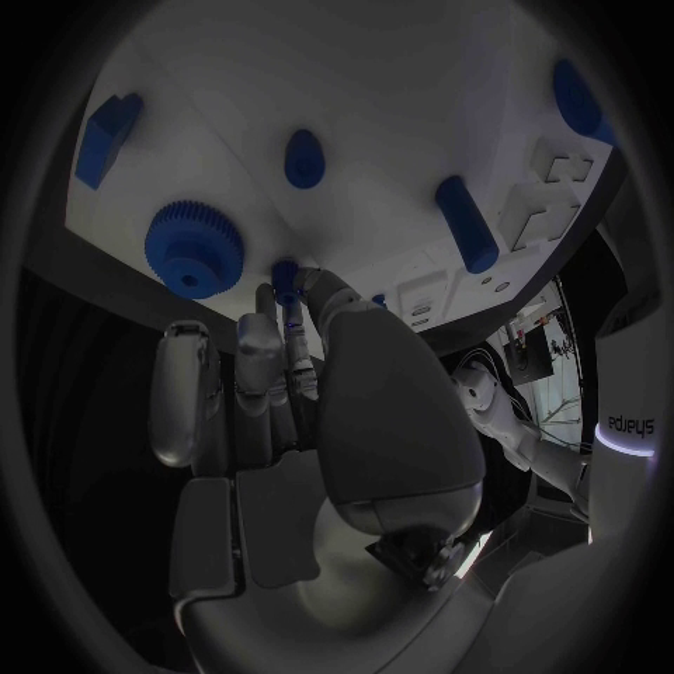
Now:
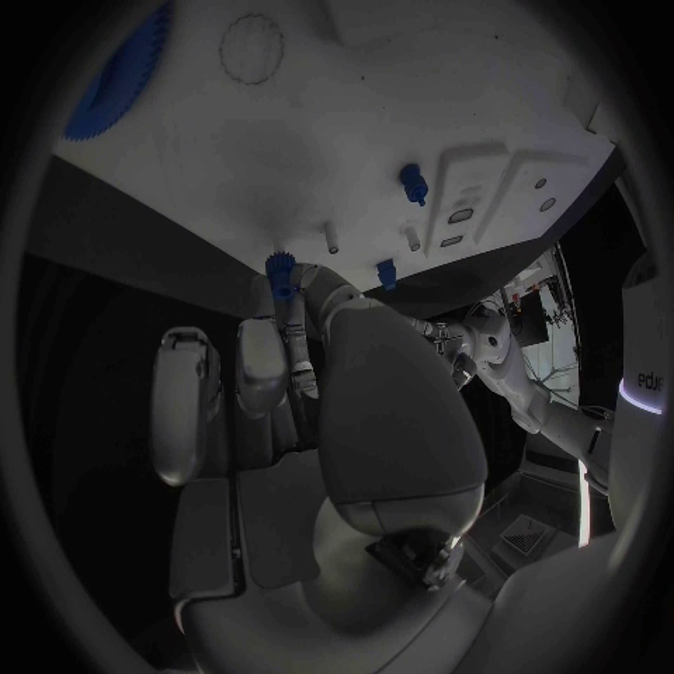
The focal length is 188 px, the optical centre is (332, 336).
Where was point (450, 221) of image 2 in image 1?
[413, 314]
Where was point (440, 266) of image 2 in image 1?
[420, 332]
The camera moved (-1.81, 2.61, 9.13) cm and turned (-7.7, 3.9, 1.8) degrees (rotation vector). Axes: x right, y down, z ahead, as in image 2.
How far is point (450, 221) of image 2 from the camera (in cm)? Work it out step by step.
In image 1: (413, 314)
Lens distortion: too large to triangulate
Depth by eye ≈ 13.5 cm
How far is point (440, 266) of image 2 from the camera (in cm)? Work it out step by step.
In image 1: (420, 332)
Lens distortion: too large to triangulate
Depth by eye ≈ 23.9 cm
